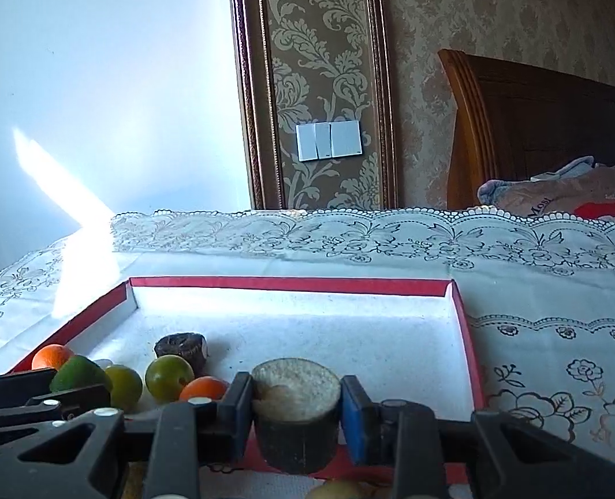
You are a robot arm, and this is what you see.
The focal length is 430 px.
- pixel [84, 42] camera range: 80.5 cm
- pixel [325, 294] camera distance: 37.1 cm
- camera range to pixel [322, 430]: 11.9 cm
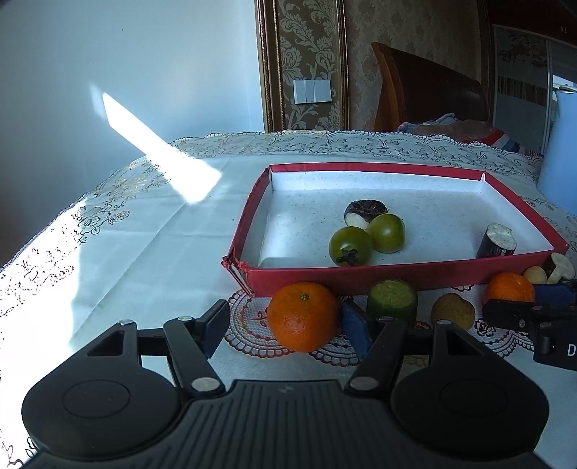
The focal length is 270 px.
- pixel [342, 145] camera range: 52.8 cm
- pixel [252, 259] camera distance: 21.3 cm
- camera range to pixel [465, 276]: 17.1 cm
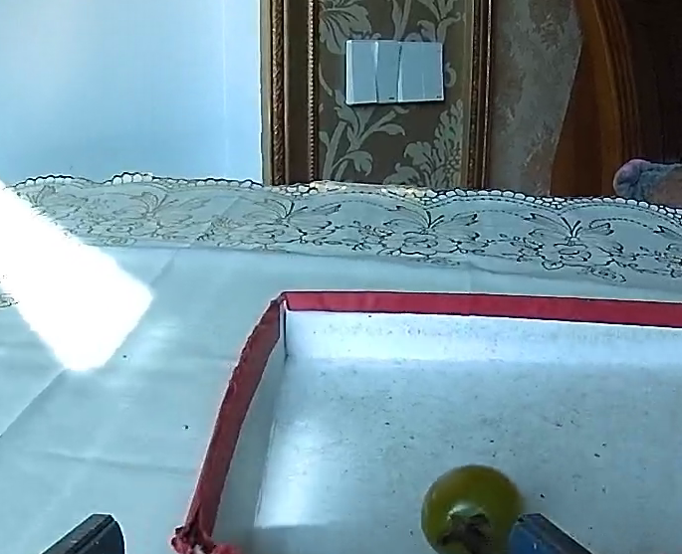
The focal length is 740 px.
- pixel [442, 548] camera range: 22.2 cm
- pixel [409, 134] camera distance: 108.0 cm
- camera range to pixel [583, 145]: 129.7 cm
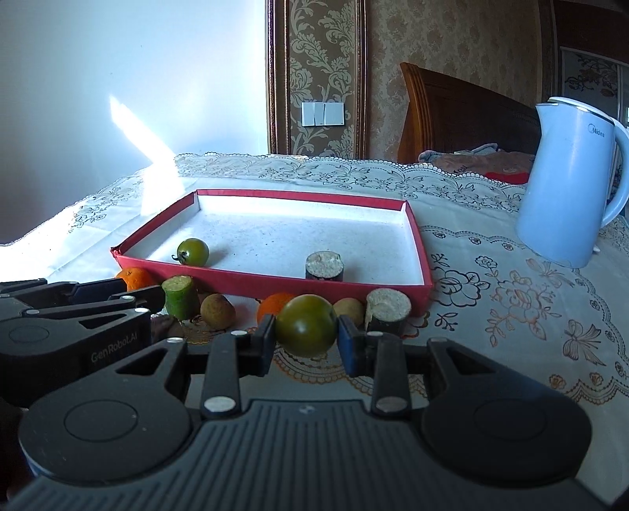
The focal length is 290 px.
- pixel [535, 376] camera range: 16.4 cm
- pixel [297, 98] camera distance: 93.1 cm
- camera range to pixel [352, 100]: 102.3 cm
